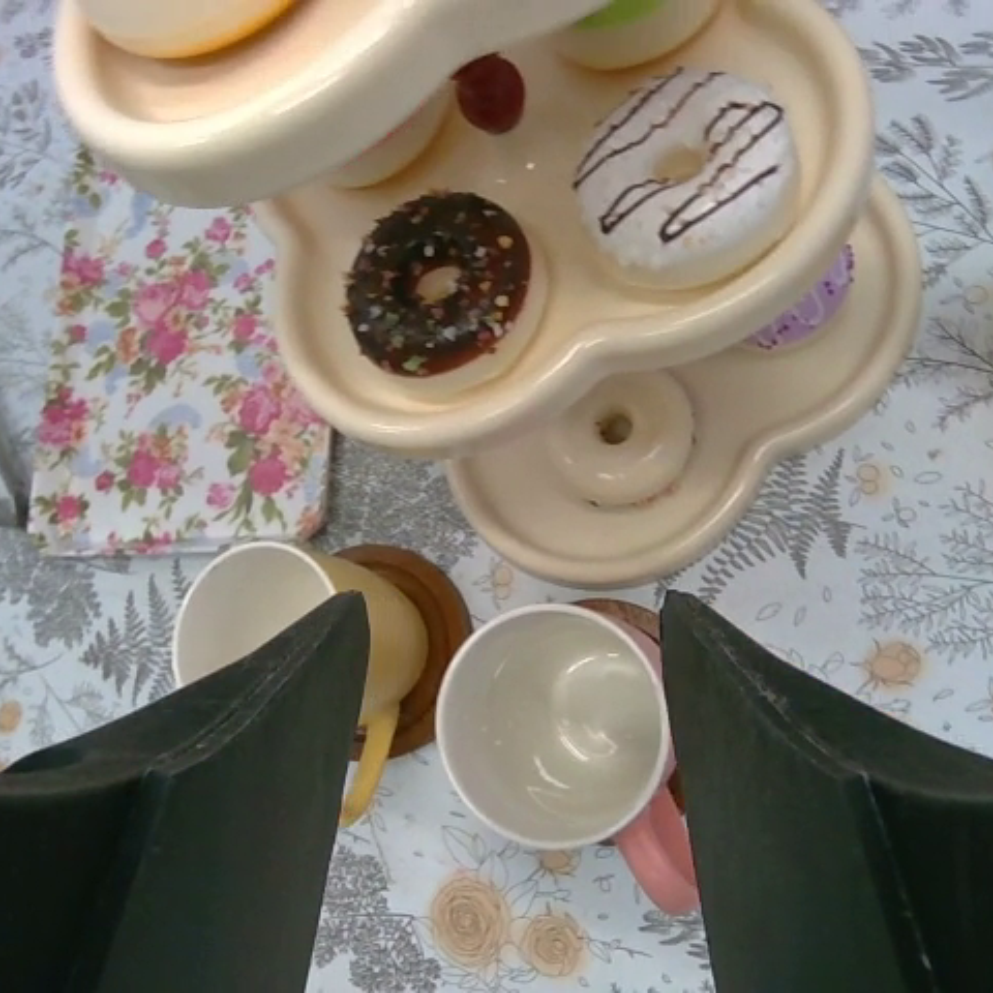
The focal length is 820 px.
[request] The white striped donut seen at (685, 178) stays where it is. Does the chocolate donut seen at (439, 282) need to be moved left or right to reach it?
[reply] right
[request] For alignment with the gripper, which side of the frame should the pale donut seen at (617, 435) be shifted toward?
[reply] left
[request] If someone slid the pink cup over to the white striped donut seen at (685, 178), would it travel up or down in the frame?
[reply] up
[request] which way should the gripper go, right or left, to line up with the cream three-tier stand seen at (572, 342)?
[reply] right
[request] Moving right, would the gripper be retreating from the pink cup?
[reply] no
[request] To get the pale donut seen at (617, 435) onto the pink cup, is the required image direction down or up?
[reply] down
